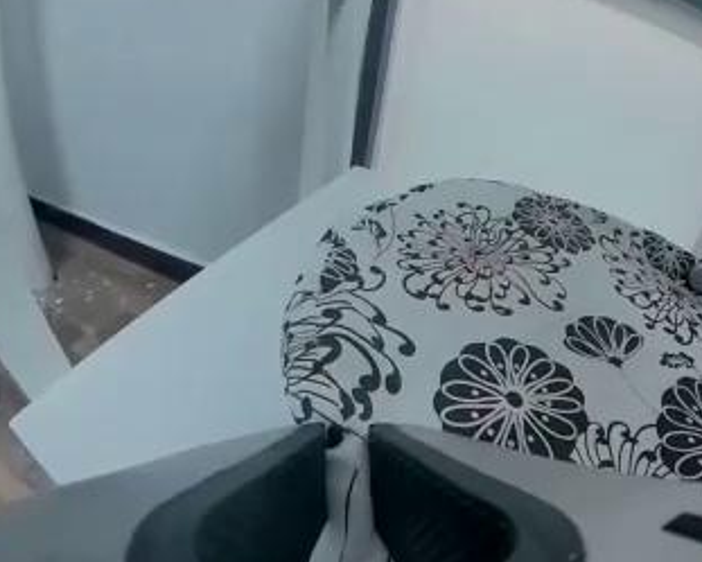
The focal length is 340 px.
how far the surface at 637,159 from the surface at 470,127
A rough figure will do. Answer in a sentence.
The direct distance between the surface at 637,159 and the surface at 470,127 works out to 38 centimeters.
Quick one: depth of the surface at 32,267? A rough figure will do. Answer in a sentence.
Measured from the camera, the surface at 32,267 is 64 centimeters away.
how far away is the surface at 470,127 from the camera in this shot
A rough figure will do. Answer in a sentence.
From the viewpoint of this photo, the surface at 470,127 is 68 centimeters away.
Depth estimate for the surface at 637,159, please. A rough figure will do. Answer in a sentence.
The depth at the surface at 637,159 is 59 centimeters.
